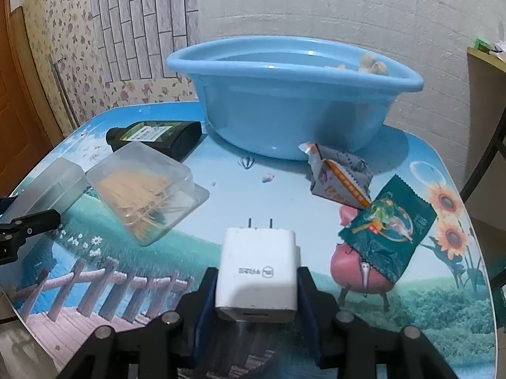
Would a gripper moving from the white charger to the green snack packet seen at [387, 231] need to go rightward in the frame? Answer in JSON. -> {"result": "yes"}
To set a sponge in the opposite half of the image from the green snack packet seen at [387, 231], should the robot put it in the right or left half? Answer in JSON. -> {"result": "left"}
After a quarter turn clockwise of the image, which of the white charger or the green snack packet seen at [387, 231] lies closer to the left edge? Answer in JSON. -> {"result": "the white charger"}
